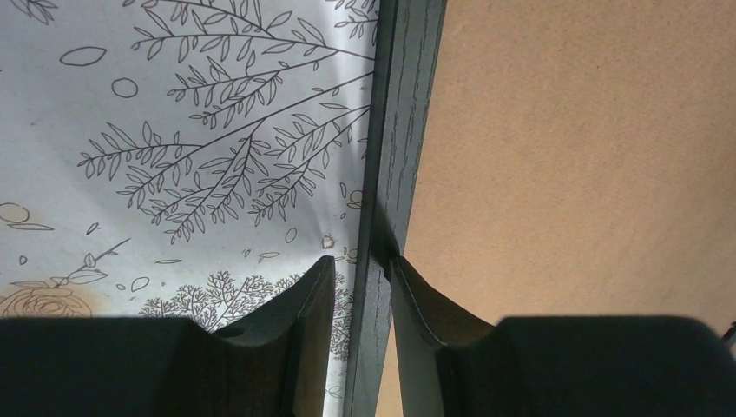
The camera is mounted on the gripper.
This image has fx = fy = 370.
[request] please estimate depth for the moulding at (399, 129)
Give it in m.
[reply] 0.127 metres
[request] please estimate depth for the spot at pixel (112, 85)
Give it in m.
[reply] 0.103 metres
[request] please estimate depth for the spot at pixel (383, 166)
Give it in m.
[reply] 0.133 metres
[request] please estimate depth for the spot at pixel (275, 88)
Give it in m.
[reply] 0.116 metres
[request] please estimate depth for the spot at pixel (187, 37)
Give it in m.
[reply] 0.102 metres
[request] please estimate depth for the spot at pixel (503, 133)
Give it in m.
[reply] 0.138 metres
